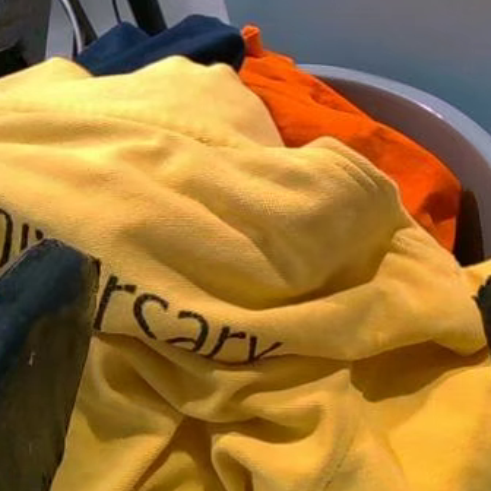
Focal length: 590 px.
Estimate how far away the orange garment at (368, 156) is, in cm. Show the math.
Physical size ≈ 15.2 cm
Edge pixels: (242, 65), (455, 219)
Size in the image = sqrt((455 - 242)^2 + (219 - 65)^2) = 263 px
Depth = focal length * physical size / size in the image = 590 * 15.2 / 263 = 34.1 cm
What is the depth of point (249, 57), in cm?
36.1
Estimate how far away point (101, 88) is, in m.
0.26
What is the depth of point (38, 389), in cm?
7.6
